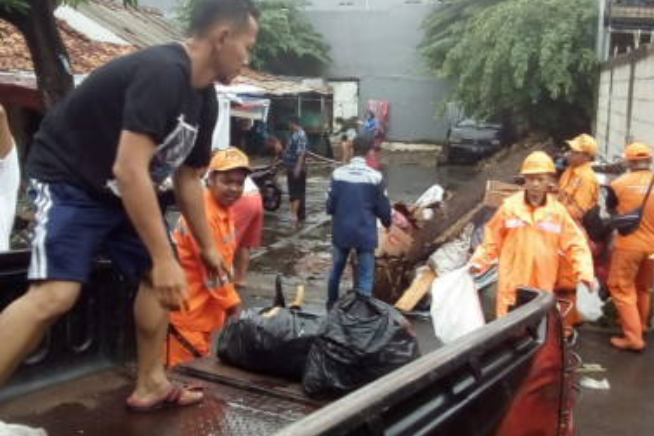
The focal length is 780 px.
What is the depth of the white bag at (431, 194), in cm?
933.2
